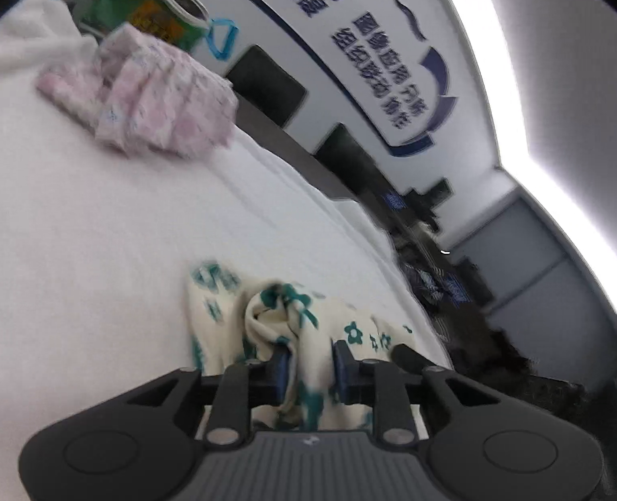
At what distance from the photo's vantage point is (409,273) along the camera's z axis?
1.01 metres

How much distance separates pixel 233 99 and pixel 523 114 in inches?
157.15

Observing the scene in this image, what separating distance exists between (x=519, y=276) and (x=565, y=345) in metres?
1.25

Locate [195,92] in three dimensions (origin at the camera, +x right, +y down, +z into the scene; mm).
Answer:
(-125, -179, 284)

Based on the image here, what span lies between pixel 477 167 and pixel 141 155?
459.9 cm

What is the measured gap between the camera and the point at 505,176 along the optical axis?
150.84 inches

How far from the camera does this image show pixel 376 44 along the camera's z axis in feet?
7.41

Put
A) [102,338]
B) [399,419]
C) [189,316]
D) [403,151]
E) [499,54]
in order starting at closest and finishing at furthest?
[399,419] → [102,338] → [189,316] → [499,54] → [403,151]

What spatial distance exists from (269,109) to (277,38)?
110.1cm

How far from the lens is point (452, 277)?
2.36 meters

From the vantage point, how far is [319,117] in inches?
107.70

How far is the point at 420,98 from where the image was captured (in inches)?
110.67

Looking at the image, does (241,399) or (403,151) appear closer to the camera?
(241,399)

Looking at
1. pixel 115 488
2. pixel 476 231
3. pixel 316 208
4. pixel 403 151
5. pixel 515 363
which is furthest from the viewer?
pixel 476 231

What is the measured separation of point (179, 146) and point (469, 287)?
104.58 inches

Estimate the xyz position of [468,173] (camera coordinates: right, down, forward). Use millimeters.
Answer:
(2365, -1198, 3893)

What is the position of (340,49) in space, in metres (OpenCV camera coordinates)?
(0.273, -1.816, 2.240)

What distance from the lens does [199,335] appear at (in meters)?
0.17

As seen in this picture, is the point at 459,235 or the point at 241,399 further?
the point at 459,235

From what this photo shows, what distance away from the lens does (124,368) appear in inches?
5.15

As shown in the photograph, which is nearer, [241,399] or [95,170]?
[241,399]

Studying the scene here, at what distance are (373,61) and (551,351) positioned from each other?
410.9 cm

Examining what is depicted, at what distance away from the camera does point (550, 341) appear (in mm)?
2927
